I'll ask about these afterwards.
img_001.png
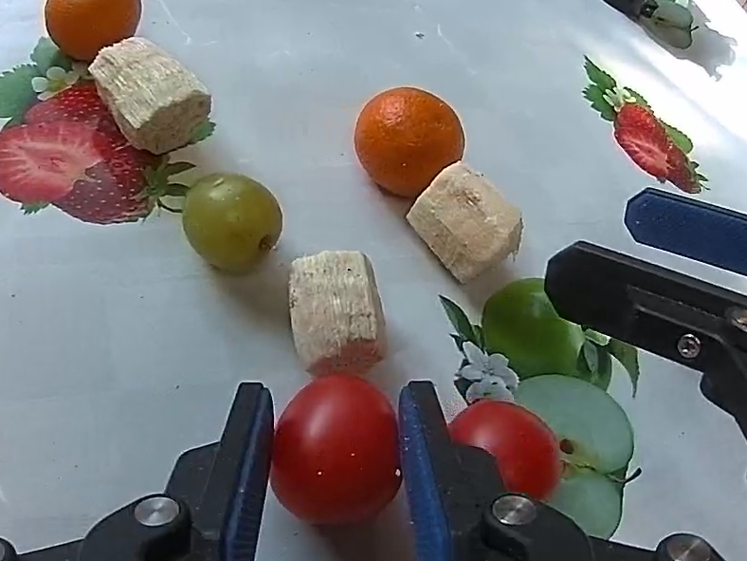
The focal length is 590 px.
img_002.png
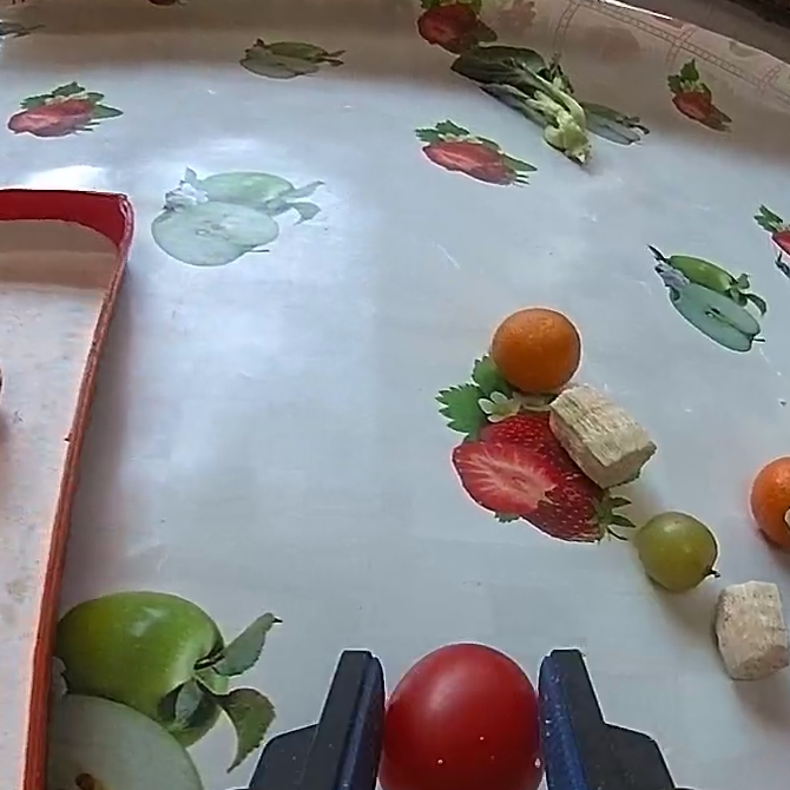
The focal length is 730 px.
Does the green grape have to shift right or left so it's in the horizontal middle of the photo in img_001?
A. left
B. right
B. right
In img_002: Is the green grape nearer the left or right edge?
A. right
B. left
A. right
